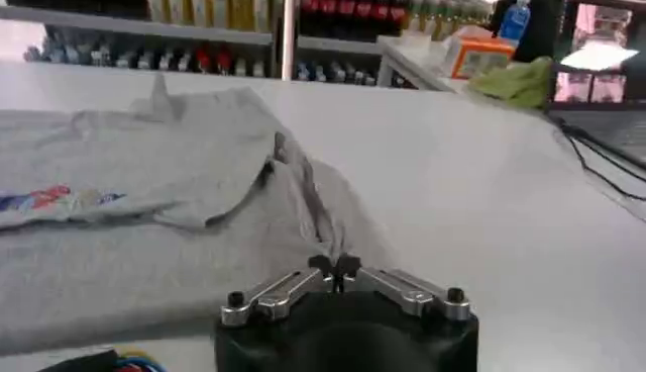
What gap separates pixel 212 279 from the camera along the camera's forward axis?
243mm

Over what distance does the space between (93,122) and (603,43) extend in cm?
94.9

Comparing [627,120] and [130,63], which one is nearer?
[627,120]

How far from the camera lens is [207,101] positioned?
0.510 metres

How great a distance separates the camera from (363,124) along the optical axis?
53.1 cm

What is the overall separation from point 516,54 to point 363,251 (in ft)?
4.092

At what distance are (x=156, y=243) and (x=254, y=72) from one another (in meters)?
1.221

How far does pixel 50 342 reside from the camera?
7.93 inches

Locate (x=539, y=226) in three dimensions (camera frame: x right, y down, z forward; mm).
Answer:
(236, 38, 368)

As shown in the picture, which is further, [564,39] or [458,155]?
[564,39]

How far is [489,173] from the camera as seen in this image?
457 millimetres

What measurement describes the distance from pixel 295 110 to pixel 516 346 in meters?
0.427

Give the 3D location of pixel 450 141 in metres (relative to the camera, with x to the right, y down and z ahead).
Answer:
(0.195, -0.081, 0.526)

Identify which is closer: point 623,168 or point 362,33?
point 623,168

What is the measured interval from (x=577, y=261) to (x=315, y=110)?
15.85 inches

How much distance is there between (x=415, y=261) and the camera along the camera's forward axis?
299 millimetres

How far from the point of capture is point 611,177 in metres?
0.494

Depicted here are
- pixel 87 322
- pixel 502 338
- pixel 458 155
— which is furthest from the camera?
pixel 458 155

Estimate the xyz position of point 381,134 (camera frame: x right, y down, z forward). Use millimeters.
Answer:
(82, -87, 507)

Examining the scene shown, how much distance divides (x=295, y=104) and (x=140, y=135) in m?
0.244

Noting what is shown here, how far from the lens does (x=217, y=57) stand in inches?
52.97

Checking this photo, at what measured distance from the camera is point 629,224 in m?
0.395

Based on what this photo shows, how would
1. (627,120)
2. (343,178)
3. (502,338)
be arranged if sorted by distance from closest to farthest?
(502,338) → (343,178) → (627,120)
